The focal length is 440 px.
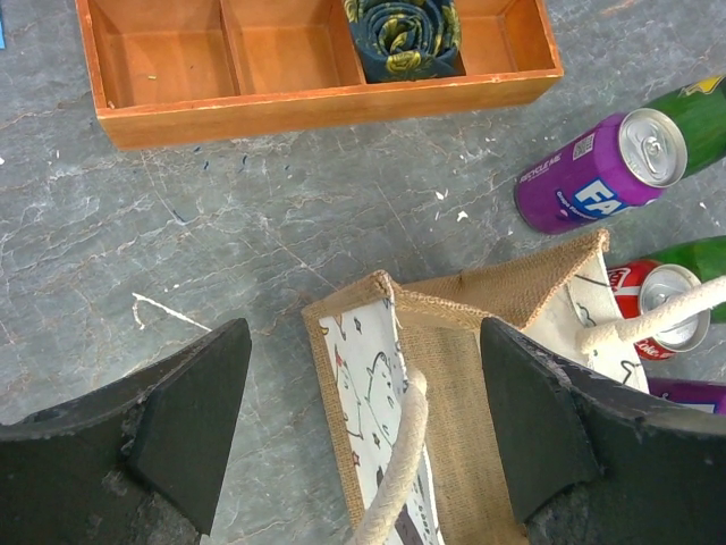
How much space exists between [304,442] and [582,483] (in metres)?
0.260

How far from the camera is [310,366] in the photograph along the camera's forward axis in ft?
1.049

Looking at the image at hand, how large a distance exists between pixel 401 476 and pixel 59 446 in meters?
0.111

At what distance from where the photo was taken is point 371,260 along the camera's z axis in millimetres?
343

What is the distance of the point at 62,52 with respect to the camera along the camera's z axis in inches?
12.15

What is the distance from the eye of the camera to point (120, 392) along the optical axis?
8.7 cm

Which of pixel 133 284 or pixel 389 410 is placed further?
pixel 133 284

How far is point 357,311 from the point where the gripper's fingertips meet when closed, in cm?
7.9

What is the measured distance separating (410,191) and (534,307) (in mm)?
185

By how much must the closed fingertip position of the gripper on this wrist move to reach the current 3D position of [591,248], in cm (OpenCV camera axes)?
(10.9, -3.1, 6.2)

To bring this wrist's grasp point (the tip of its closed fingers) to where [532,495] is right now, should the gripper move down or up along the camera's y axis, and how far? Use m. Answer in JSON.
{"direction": "down", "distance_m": 0.033}

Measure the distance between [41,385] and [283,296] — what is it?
160 mm

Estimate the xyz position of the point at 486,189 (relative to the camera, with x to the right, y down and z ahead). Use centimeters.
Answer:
(9.9, -7.1, 37.9)

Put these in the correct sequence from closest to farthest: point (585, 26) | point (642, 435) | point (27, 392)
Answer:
1. point (642, 435)
2. point (27, 392)
3. point (585, 26)

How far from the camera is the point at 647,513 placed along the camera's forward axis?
0.063 m

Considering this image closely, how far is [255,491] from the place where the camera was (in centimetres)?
29.8

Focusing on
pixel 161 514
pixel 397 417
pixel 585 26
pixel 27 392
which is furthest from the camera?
pixel 585 26

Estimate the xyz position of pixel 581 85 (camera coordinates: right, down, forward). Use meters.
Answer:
(0.204, -0.179, 0.423)

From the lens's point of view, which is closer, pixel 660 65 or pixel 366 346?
pixel 366 346

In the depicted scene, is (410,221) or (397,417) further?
(410,221)

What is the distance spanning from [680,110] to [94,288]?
428 millimetres

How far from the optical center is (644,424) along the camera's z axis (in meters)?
0.065

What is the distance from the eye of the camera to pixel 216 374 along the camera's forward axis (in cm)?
11.6

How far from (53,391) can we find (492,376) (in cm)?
28.1

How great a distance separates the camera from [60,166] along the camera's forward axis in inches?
11.71

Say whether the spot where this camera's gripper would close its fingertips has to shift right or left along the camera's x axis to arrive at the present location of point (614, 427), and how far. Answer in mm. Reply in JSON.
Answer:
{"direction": "right", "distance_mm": 41}

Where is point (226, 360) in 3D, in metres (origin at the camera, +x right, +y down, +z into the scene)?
(-0.040, 0.025, 0.124)
